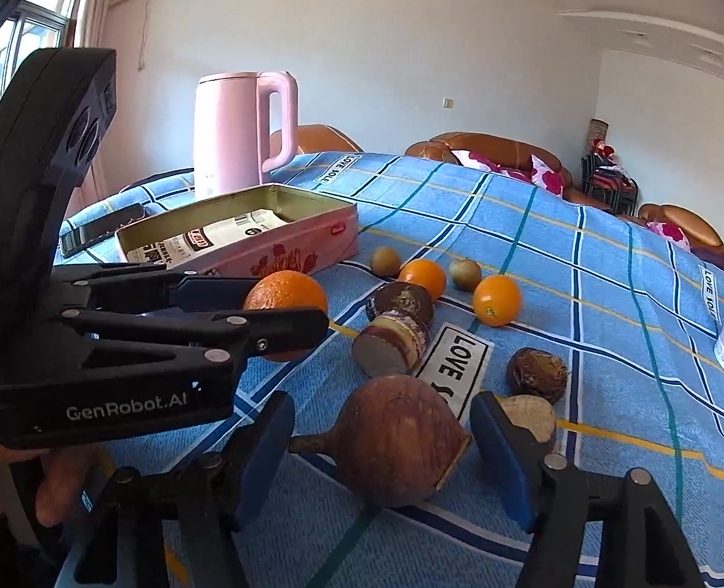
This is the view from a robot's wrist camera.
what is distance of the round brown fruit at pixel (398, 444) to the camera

Roughly 9.1 centimeters

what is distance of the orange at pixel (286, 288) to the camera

Roughly 14.4 centimeters

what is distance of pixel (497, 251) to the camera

Roughly 31.6 centimeters

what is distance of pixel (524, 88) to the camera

Roughly 251.5 centimeters

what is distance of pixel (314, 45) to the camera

Roughly 181.9 centimeters

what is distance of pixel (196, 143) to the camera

Roughly 43.6 centimeters

